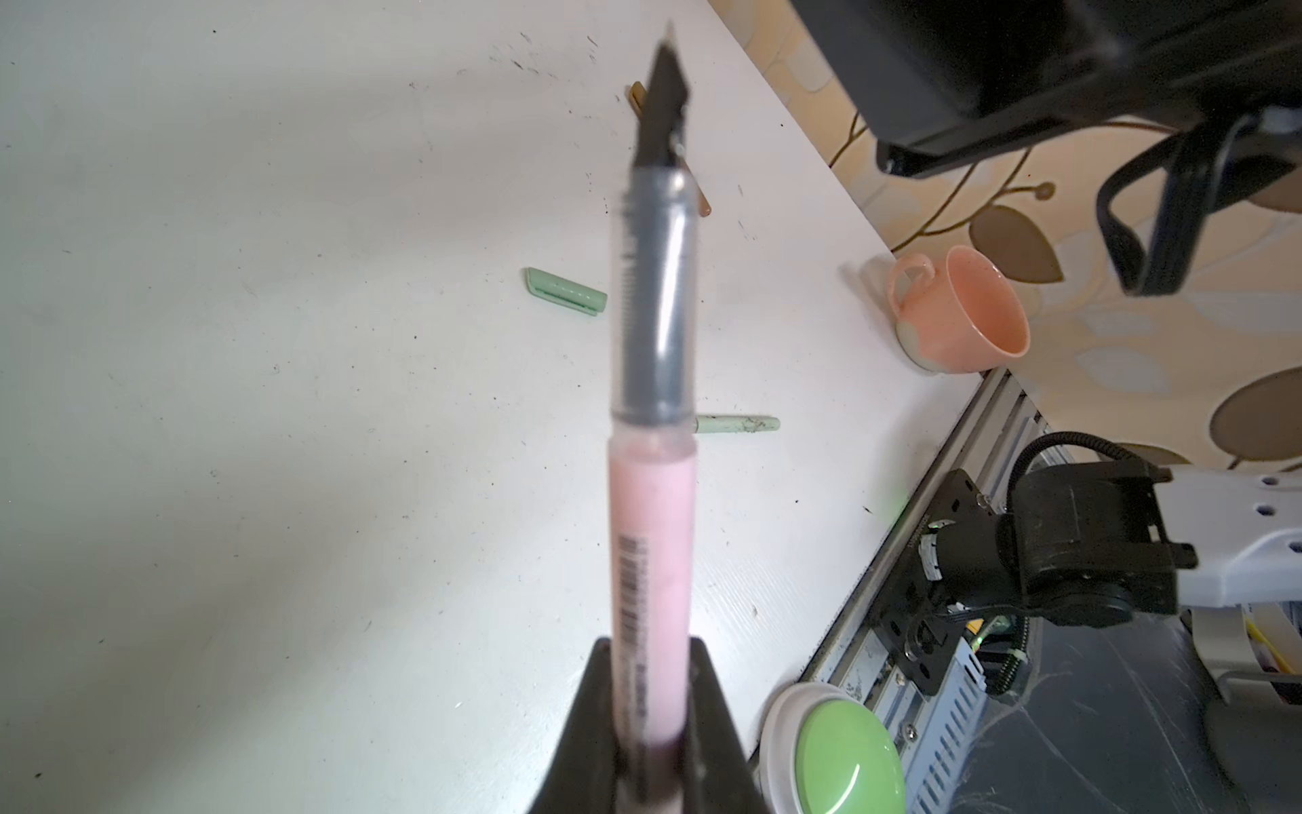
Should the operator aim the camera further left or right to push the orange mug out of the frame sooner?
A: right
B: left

B

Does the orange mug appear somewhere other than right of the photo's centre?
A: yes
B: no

B

